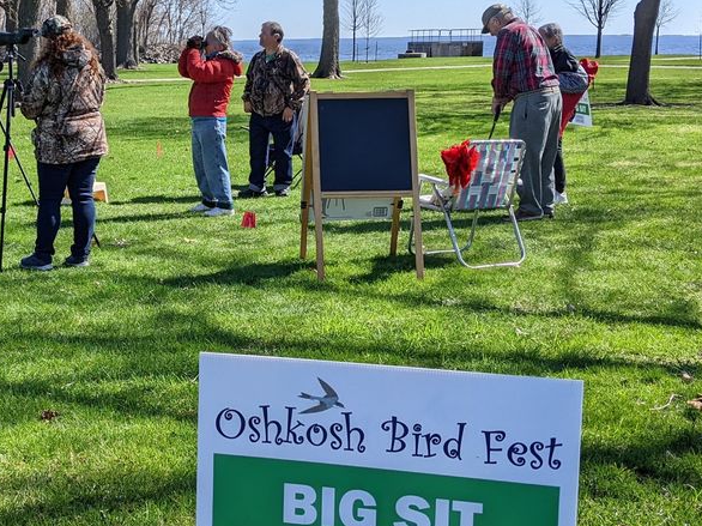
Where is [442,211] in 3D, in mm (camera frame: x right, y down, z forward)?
(719, -418, 8066)

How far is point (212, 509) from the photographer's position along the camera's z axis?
2.13 m

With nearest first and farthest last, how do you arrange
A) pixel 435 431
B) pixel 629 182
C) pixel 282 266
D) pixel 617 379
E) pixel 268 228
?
pixel 435 431
pixel 617 379
pixel 282 266
pixel 268 228
pixel 629 182

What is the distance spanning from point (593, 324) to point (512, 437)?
176 inches

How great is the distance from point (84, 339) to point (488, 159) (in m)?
3.58

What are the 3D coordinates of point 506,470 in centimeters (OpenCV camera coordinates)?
(30, 41, 202)

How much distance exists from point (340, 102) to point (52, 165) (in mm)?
2210

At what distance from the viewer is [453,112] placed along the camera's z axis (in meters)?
20.9

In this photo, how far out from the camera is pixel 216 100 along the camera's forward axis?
9.74 meters

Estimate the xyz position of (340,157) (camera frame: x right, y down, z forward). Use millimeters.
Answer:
(-84, -788, 7356)

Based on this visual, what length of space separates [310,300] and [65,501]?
10.5ft

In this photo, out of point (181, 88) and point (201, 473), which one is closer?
point (201, 473)

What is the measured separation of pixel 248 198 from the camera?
11.1 metres

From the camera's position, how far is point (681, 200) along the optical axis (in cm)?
1067

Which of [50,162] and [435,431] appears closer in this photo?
[435,431]

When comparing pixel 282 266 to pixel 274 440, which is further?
pixel 282 266

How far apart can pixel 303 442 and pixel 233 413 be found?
16cm

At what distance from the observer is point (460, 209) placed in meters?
7.76

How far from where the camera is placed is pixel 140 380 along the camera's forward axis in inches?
198

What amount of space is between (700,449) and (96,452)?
2.57 meters

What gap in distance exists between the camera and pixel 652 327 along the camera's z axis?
6263 mm

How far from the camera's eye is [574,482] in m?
2.01

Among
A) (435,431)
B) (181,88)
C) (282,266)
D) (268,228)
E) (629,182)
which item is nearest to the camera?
(435,431)
